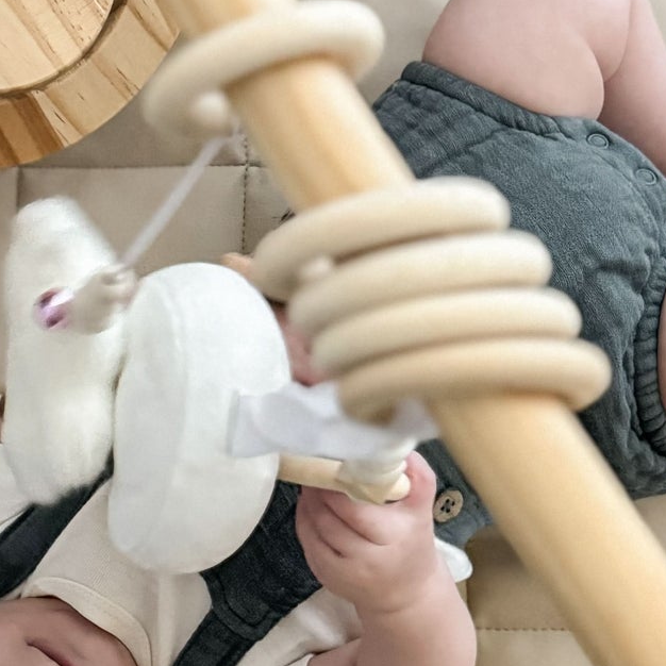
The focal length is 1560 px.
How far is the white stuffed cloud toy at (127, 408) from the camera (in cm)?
56.9
